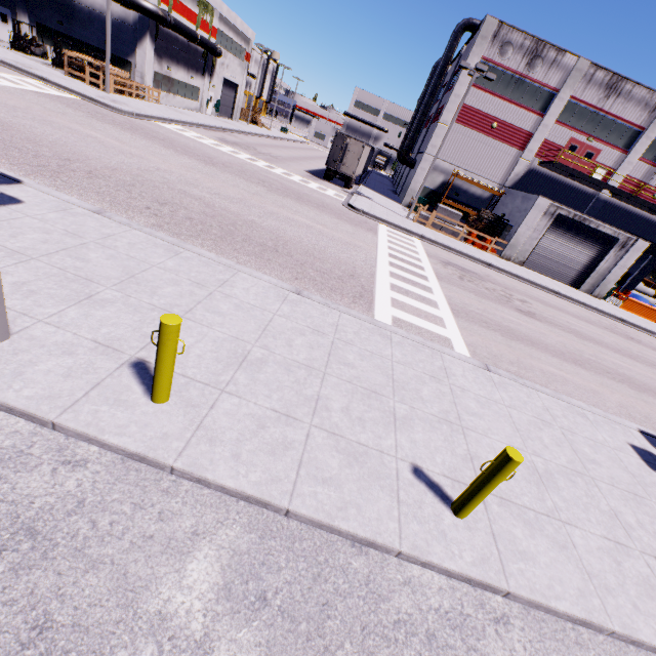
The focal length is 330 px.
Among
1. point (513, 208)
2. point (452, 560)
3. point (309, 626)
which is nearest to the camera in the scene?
point (309, 626)

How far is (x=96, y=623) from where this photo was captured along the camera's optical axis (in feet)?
7.97

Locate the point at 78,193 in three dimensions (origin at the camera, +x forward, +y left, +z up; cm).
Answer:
(884, 673, 363)

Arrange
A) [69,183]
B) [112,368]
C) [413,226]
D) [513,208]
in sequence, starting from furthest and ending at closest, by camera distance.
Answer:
[513,208], [413,226], [69,183], [112,368]

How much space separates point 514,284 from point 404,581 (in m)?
20.6

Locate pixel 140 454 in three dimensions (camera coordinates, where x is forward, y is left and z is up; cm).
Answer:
(343, 195, -132)

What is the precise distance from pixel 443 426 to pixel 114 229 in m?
7.95

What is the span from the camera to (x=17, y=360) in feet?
12.5

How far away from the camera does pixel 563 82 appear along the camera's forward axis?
26703mm

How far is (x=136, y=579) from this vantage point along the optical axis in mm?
2709

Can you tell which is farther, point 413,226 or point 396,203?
point 396,203

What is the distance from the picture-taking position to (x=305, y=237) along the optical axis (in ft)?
42.4

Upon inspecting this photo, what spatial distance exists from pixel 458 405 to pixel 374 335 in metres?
2.28

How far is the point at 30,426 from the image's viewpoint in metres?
3.40

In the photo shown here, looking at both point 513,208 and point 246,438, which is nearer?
point 246,438

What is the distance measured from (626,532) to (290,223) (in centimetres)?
1302

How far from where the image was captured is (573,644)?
351 centimetres

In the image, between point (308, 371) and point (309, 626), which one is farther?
point (308, 371)

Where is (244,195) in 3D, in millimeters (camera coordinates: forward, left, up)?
(14984, 3816, 6064)

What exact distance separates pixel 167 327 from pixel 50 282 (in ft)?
10.5

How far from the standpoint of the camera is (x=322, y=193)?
2325 cm

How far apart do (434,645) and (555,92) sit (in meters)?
37.3

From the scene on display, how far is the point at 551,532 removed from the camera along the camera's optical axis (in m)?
4.50
